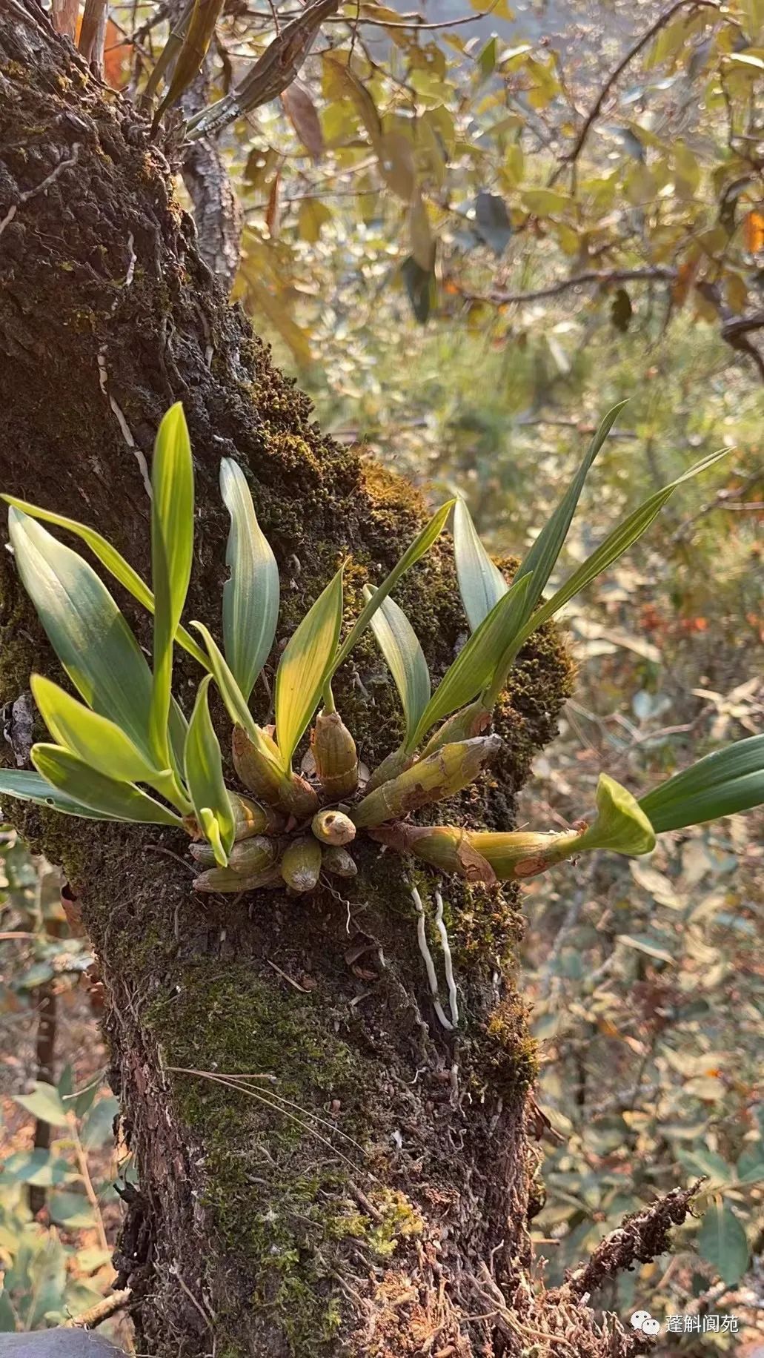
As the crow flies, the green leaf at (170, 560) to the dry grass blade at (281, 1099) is 183 mm.
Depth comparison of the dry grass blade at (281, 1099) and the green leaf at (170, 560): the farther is the dry grass blade.
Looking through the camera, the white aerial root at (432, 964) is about 365 mm away.
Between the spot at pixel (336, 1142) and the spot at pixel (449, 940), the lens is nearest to the spot at pixel (336, 1142).
